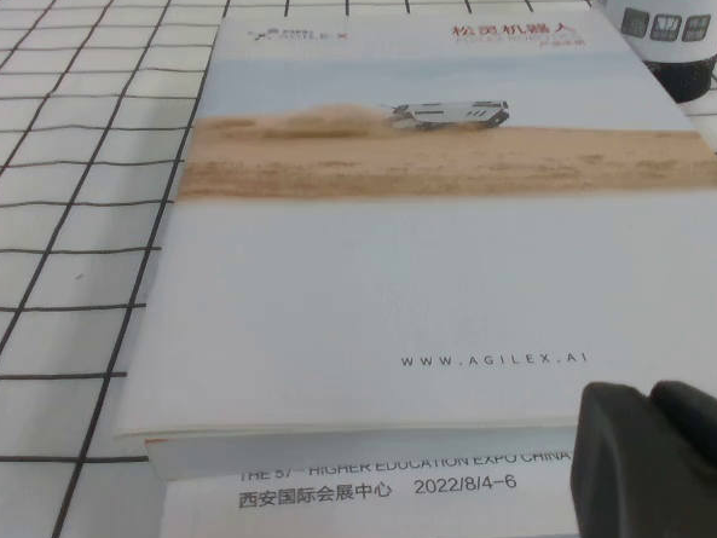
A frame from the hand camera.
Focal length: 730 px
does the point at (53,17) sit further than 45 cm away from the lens yes
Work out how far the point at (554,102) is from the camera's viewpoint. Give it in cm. around 33.3 cm
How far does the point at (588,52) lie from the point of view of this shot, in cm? around 37.4 cm
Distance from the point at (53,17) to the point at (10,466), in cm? around 44.5 cm
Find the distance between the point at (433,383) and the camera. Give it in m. around 0.207 m
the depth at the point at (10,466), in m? around 0.260 m
